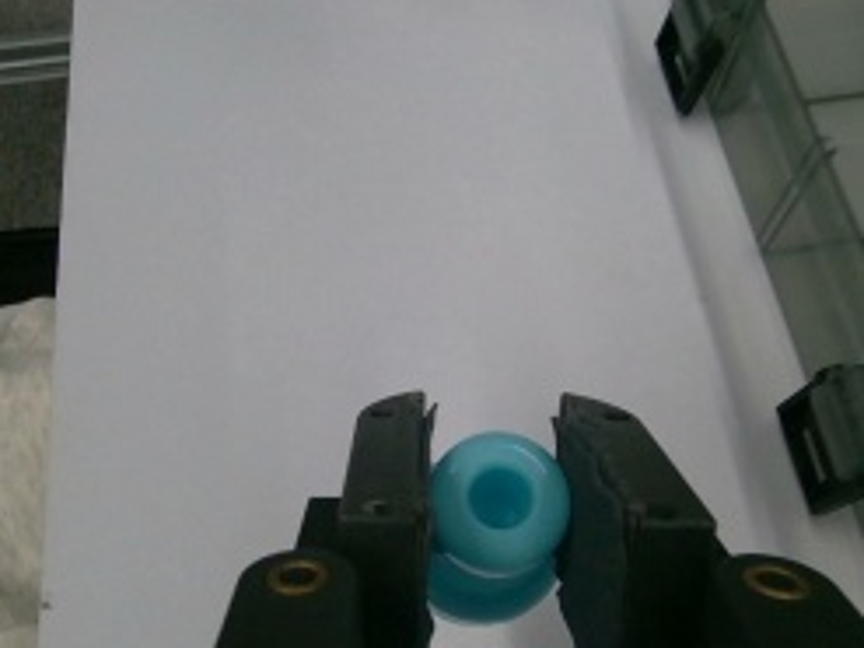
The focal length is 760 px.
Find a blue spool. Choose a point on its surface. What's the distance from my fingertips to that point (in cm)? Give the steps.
Where the fingertips would meet: at (475, 443), depth ≈ 11.2 cm
Blue spool: at (491, 520), depth ≈ 9.1 cm
Ahead = object depth − fingertip depth = 9.1 − 11.2 = -2.1 cm
Right of the fingertips ≈ 0.0 cm
Down from the fingertips ≈ 0.8 cm
Straight-line distance = √(ahead² + right² + down²) = √((-2.1)² + 0.0² + 0.8²) = 2.2 cm
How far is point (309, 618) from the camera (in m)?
0.06
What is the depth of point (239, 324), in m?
0.20
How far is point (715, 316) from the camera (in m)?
0.20
